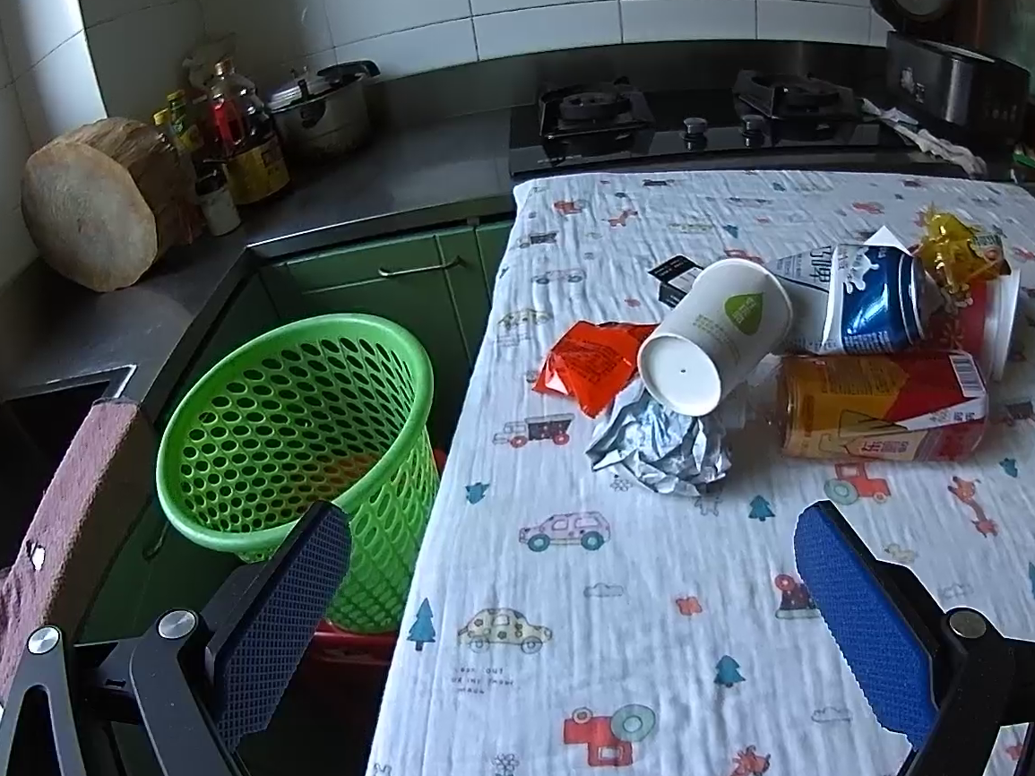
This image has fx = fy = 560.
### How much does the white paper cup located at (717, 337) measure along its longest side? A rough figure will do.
Around 103 mm

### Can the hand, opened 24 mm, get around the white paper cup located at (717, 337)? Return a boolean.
False

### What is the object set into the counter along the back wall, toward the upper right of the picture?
It is a black gas stove with two burners.

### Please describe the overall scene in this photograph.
The photograph shows a kitchen with dark countertops, green cabinets and white wall tiles. In the foreground, a patterned cloth holds a pile of discarded packaging, and a green perforated basket stands to its left. Two gripper jaws with blue pads extend into the view from the bottom edge.

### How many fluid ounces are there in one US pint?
There are 16 US fluid ounces in one US pint.

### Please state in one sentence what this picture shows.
The picture shows a gripper facing a cloth-covered surface strewn with used containers and wrappers, beside a green basket in a kitchen.

